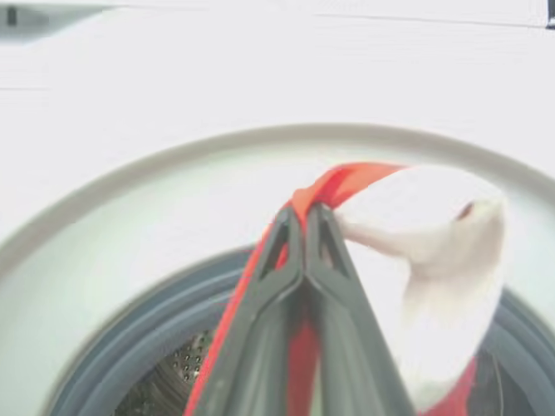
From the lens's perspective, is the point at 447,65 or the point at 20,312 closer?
the point at 447,65

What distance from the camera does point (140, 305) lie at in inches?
9.13

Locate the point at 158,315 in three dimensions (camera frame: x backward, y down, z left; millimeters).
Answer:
(-228, 58, 63)

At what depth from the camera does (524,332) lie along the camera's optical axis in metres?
0.219

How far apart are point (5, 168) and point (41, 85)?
1.72 inches

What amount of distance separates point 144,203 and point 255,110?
77 mm

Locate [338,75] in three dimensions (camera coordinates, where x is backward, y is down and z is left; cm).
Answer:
(-19.2, -6.3, -2.9)

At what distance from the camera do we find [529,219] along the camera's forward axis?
20.9 centimetres

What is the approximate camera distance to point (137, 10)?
0.193m

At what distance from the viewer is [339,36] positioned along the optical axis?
0.624 ft

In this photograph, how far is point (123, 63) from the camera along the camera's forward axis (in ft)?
0.643

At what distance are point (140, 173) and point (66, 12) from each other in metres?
0.082

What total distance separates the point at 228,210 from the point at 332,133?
0.222 feet

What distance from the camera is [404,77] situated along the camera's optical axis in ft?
0.625

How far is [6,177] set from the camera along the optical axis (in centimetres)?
20.6

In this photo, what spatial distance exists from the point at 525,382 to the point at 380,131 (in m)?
0.169

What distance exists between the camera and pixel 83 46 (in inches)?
7.72

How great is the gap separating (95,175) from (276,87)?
0.097 m

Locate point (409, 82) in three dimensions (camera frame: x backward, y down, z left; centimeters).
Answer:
(-19.1, -6.0, -6.3)
